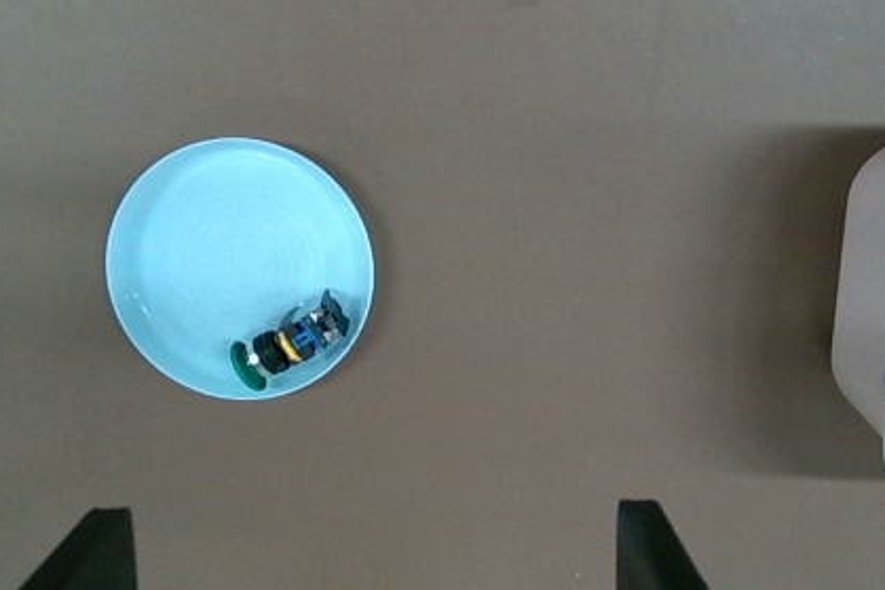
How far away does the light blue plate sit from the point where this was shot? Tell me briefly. 22.5 in.
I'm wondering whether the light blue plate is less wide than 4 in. No.
